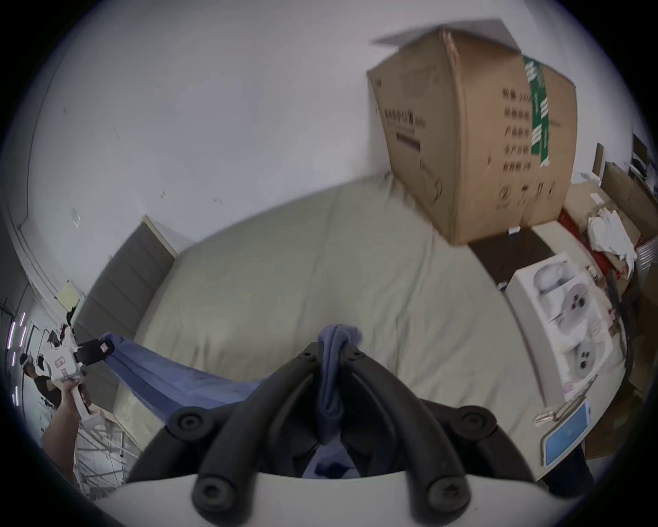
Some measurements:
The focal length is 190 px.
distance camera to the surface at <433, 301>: 36.8 centimetres
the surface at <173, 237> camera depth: 106.1 centimetres
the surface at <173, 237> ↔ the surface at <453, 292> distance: 153.4 centimetres
